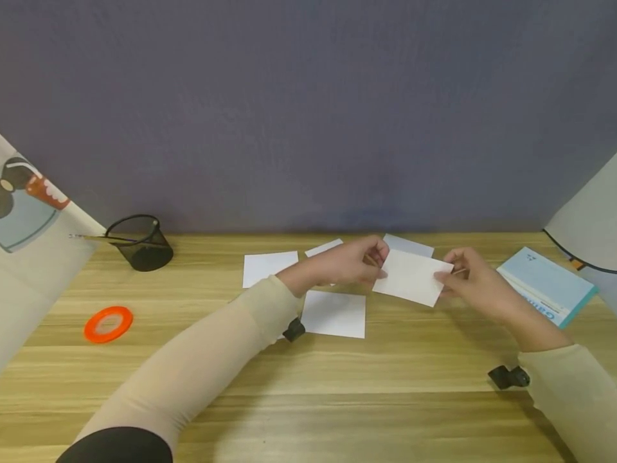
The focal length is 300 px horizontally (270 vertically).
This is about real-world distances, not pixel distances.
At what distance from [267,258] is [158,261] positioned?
0.218 m

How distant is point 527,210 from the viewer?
62.3cm

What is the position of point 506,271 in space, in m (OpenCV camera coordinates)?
(0.400, 0.089, 0.586)

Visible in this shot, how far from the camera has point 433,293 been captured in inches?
19.06

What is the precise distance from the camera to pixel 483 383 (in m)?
0.427

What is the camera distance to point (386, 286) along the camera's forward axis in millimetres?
490

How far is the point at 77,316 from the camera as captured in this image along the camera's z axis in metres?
0.541

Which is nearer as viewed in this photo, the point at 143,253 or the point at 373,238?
the point at 373,238

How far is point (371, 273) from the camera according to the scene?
1.513ft

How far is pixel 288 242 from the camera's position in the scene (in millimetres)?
636

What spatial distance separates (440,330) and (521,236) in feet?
1.180

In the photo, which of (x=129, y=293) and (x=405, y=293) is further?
(x=129, y=293)

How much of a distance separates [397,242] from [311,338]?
0.306 m

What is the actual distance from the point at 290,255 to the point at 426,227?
1.008 ft

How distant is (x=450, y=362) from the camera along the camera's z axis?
453mm

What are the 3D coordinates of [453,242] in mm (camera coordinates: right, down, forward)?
(323, 27, 652)

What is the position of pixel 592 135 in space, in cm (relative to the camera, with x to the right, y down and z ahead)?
(46.7, -17.5, 47.0)

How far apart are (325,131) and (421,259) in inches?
10.72

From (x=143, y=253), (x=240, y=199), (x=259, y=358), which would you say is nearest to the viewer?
(x=259, y=358)

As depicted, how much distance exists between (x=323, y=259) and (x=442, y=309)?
0.857 feet

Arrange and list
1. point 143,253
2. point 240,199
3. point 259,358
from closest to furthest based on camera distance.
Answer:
point 259,358
point 240,199
point 143,253

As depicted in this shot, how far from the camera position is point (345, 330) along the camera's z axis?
0.499 meters

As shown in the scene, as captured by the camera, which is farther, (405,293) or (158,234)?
(158,234)
